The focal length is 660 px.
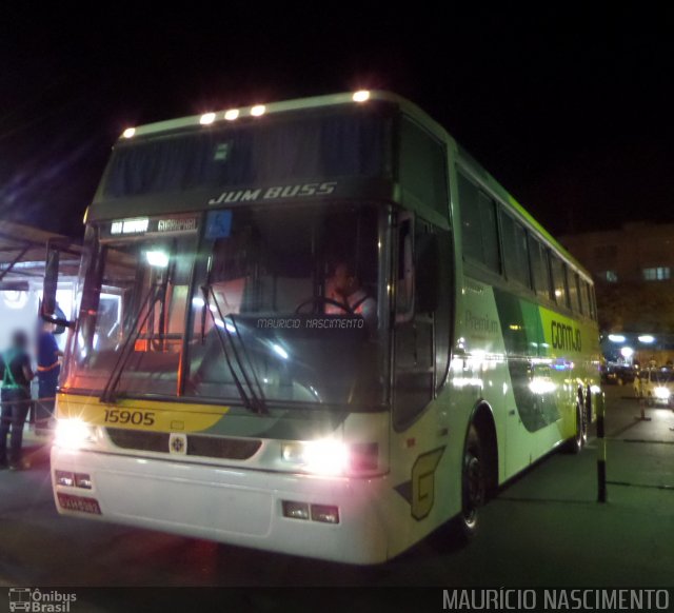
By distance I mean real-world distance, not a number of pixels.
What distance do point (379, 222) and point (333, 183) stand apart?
450 mm

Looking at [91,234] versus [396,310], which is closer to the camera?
[396,310]

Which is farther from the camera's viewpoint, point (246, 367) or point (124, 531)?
point (124, 531)

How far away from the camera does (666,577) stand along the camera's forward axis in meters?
5.34

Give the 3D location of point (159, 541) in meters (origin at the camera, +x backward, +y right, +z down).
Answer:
(-6.13, -1.65, 2.19)

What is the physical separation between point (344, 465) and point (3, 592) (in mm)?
2789

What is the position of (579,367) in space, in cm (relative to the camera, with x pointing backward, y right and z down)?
(-1228, 451, 113)

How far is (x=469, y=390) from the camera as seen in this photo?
19.5 ft

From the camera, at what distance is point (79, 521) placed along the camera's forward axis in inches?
261

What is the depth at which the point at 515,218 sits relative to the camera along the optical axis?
8.20 metres

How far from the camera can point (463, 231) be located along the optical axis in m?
6.02

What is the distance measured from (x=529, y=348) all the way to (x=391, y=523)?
14.9 feet

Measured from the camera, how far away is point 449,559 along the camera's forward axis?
5785mm

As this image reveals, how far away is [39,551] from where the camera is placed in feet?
18.9

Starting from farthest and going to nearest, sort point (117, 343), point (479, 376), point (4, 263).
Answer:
point (4, 263), point (479, 376), point (117, 343)

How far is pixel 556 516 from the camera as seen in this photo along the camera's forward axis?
7.30 meters

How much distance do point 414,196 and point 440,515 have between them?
8.25ft

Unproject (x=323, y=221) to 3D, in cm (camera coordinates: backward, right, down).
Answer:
(-471, -9, -60)

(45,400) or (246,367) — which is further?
(45,400)

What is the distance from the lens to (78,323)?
539 cm

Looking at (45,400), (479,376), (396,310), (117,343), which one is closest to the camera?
(396,310)

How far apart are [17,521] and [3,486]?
1.82 m

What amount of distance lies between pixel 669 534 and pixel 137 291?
18.4 feet
